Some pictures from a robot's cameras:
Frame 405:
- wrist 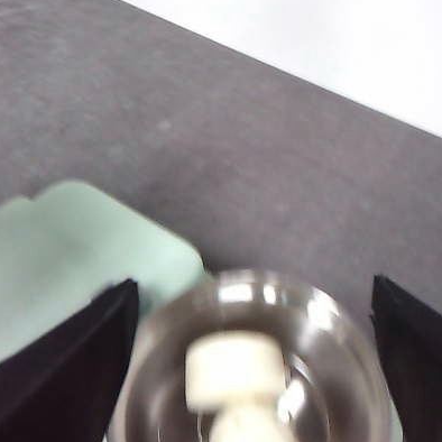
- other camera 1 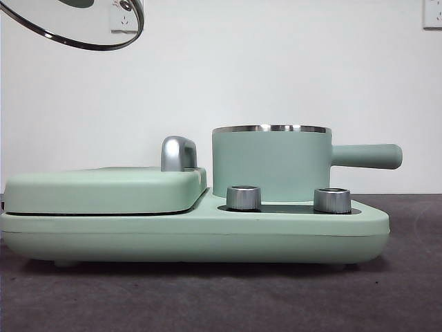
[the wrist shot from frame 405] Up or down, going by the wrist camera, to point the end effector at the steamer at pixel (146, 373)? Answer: down
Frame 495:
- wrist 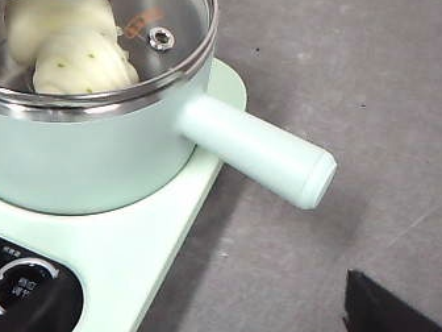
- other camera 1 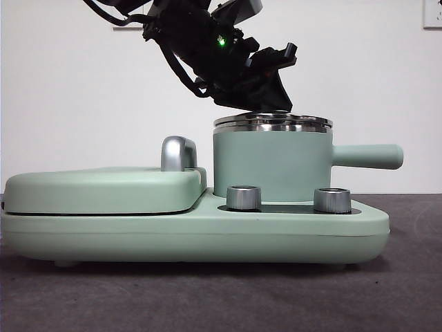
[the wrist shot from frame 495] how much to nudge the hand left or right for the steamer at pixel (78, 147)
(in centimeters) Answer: left 6.4 cm
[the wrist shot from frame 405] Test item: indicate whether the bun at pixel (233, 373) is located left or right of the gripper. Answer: left
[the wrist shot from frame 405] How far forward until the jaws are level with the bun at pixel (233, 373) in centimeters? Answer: 13.2 cm
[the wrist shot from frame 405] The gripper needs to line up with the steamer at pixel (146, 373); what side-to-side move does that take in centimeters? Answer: left 6.4 cm
